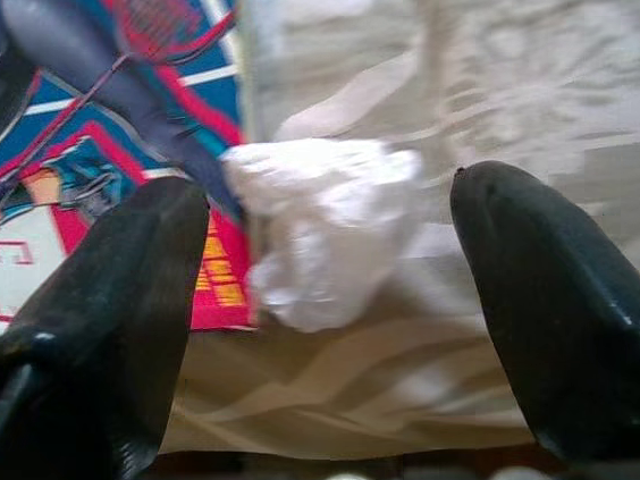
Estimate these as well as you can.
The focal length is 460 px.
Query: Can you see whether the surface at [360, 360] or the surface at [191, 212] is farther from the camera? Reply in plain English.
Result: Ranking the surface at [360, 360] and the surface at [191, 212] by depth, the farther comes out as the surface at [360, 360].
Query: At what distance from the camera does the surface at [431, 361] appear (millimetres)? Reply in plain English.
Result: The surface at [431, 361] lies at roughly 130 mm from the camera.
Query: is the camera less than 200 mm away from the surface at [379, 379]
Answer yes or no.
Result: Yes.
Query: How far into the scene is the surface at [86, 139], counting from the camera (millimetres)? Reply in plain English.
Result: In camera coordinates, the surface at [86, 139] has a depth of 126 mm.
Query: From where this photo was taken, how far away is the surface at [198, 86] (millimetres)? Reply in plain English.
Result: The surface at [198, 86] appears at a camera distance of 120 mm.
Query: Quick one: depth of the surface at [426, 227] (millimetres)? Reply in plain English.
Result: The camera is separated from the surface at [426, 227] by 118 mm.
